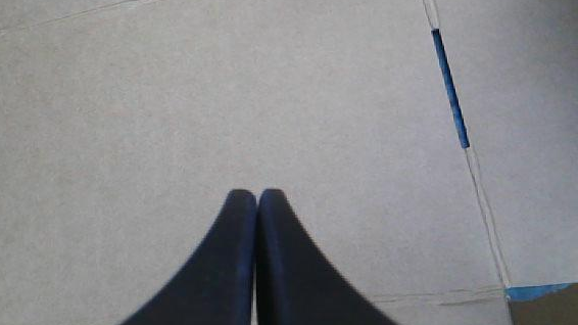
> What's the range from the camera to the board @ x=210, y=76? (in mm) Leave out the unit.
280
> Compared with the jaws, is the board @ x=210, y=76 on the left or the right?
left
